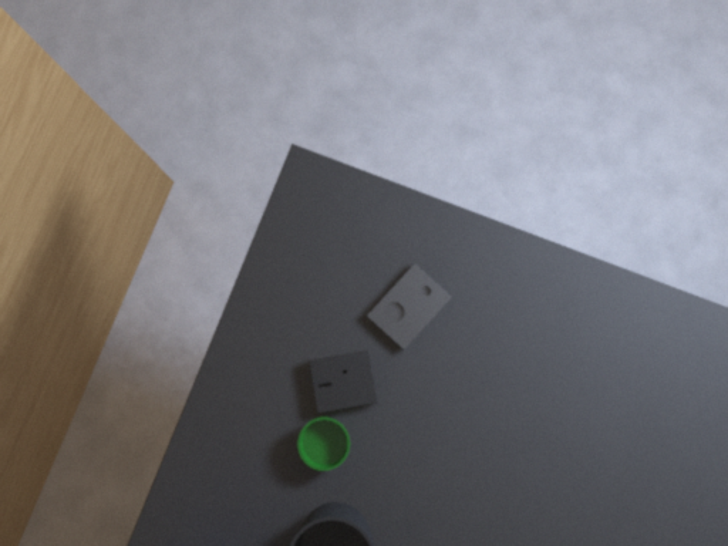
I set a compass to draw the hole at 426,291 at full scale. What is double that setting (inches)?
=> 0.5 in
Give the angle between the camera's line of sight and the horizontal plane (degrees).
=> 83°
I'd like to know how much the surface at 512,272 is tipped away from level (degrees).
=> 0°
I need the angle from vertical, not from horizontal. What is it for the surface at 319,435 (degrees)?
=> 90°
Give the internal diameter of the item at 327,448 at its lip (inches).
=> 2.1 in
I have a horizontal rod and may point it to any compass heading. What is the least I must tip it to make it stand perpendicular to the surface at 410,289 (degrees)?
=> 90°
